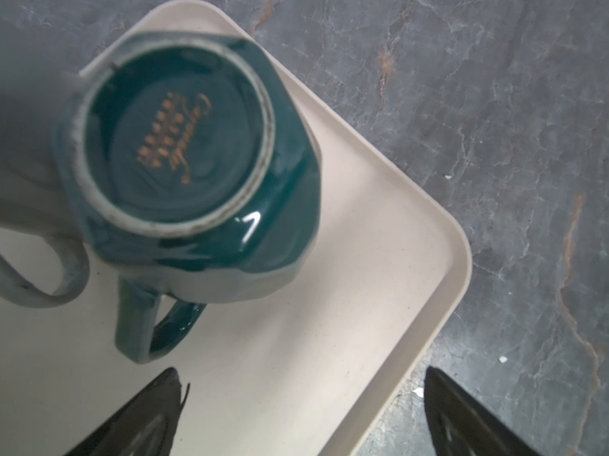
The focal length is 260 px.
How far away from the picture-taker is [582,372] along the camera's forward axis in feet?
0.562

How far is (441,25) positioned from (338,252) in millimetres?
191

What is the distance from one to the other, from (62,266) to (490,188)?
0.953ft

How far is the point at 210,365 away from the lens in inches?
6.20

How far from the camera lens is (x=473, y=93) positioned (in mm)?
201

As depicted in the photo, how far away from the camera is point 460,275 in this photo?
0.166m

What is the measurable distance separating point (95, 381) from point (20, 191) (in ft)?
0.365

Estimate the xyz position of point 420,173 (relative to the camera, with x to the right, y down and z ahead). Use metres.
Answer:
(0.083, -0.037, 0.187)

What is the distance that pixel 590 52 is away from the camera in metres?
0.212

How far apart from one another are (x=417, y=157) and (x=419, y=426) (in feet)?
0.542

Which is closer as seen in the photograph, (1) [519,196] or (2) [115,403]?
(2) [115,403]

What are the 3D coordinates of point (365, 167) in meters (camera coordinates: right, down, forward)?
(0.042, -0.039, 0.181)

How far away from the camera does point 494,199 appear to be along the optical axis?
7.38 inches

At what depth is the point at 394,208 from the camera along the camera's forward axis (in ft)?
0.587

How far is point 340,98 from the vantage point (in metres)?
0.193

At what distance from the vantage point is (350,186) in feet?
0.588

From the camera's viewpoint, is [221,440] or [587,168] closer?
[221,440]

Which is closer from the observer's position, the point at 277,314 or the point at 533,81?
the point at 277,314

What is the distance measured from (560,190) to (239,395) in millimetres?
258

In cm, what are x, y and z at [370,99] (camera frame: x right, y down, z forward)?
(4.9, -8.9, 19.5)

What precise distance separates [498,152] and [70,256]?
299 millimetres
